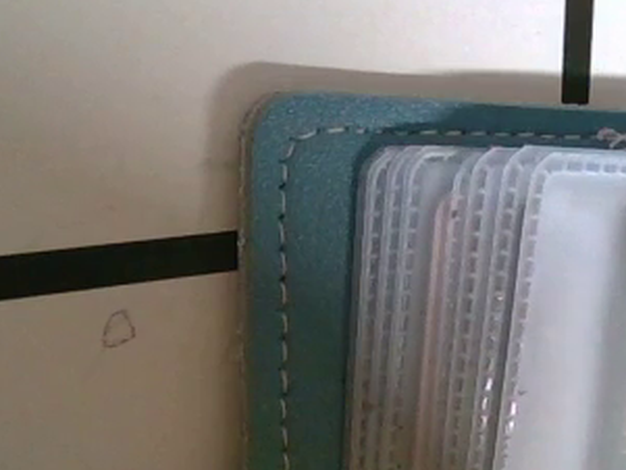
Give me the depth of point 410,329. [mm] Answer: 81
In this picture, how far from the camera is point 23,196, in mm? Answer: 75
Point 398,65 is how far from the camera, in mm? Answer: 84
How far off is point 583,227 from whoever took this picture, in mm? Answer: 80
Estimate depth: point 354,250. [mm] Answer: 80
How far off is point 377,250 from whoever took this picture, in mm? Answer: 80
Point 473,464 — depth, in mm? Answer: 84
